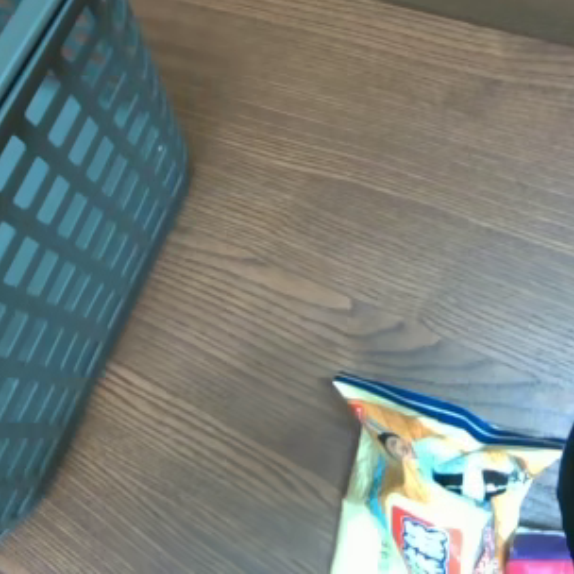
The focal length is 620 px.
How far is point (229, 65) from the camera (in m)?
0.558
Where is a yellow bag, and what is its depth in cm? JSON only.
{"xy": [446, 471], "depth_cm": 33.7}
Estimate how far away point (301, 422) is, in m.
0.434
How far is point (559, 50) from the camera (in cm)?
48.0
